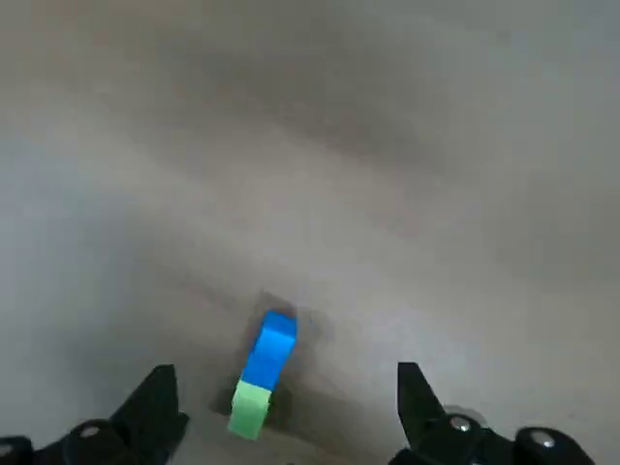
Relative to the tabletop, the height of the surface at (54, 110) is 0 millimetres.
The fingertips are 64 millimetres off the tabletop.
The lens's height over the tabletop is 200 millimetres.
